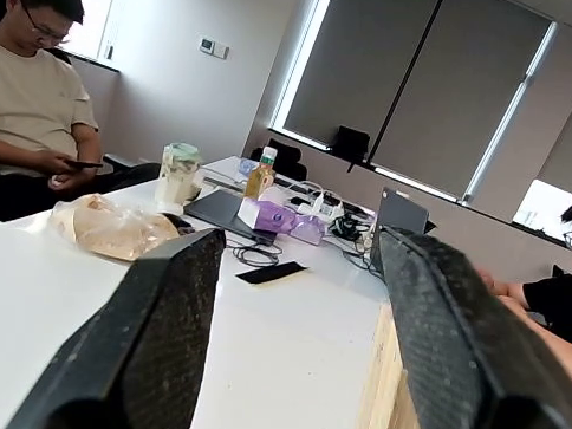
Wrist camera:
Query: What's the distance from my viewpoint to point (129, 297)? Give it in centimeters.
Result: Around 6.3 cm
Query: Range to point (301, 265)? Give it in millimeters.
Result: Around 800 mm
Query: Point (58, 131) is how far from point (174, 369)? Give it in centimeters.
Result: Around 134.5 cm
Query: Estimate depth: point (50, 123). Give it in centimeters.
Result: Around 114.6 cm
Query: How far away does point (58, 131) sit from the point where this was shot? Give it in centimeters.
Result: Around 116.9 cm
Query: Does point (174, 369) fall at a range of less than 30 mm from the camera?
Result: No
